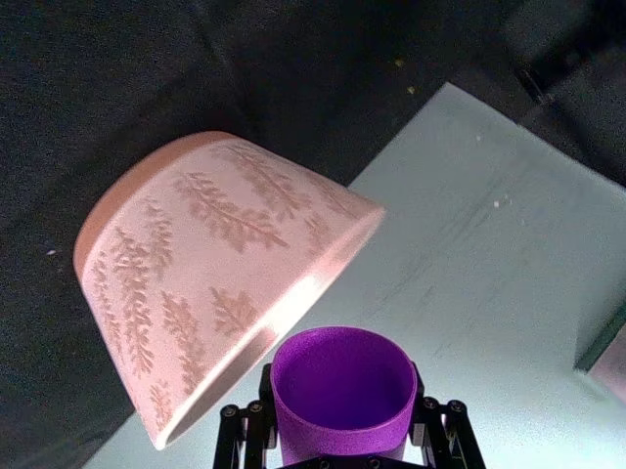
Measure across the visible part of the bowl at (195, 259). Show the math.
Actual size ≈ 9.8 cm
Edges: (109, 350), (295, 164)
Apparent size = √((295 − 109)² + (350 − 164)²) = 263 px
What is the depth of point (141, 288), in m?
0.123
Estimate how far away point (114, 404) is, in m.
0.363
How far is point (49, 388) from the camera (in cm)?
23.3
